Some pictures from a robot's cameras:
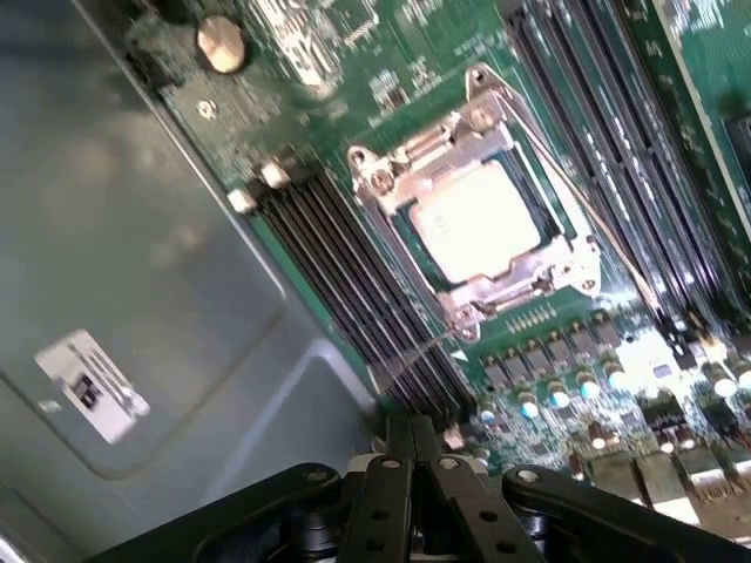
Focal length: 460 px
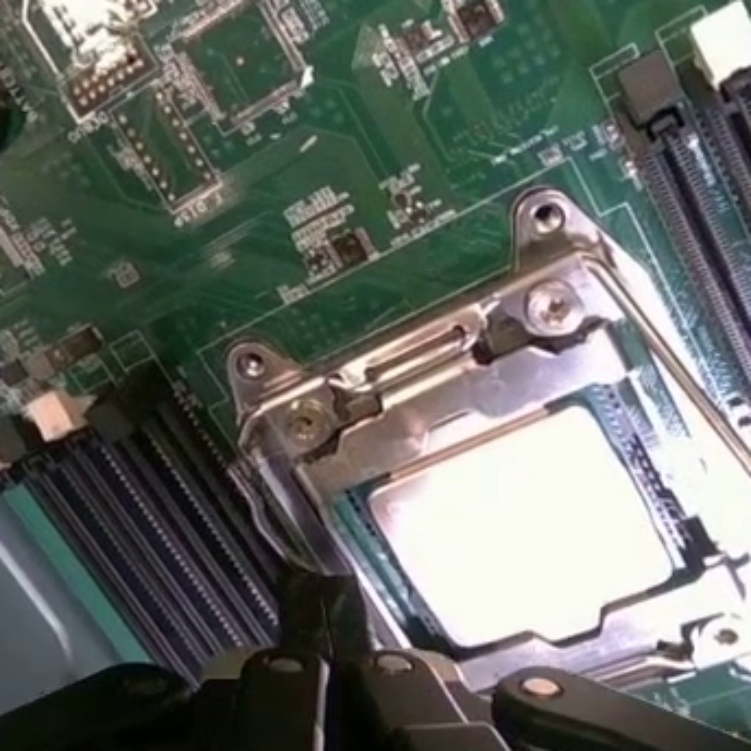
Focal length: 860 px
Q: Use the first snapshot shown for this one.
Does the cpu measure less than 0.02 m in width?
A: no
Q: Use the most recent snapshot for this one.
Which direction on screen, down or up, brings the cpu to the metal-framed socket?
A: up
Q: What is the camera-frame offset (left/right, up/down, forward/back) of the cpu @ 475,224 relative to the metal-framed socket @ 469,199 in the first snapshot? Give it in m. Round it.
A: 0.00 to the right; 0.01 down; 0.00 forward
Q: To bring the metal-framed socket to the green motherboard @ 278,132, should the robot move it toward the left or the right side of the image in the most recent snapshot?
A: left
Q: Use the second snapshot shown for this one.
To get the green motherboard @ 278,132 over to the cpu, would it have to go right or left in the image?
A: right
